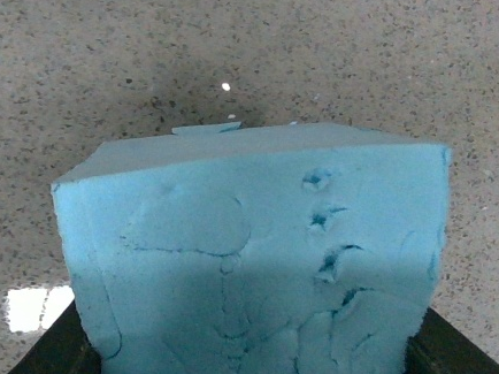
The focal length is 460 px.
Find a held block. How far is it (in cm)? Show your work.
Location: (260, 292)
Opposite edges: (73, 287), (435, 287)
Span in pixels = 435 - 73 = 362 px
Physical span ≈ 5.6 cm
Distance = focal length · physical span / span in pixels = 460 · 5.6 / 362 = 7.1 cm
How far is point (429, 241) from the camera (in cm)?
7.0
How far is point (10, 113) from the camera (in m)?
0.220
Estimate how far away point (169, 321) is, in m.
0.070
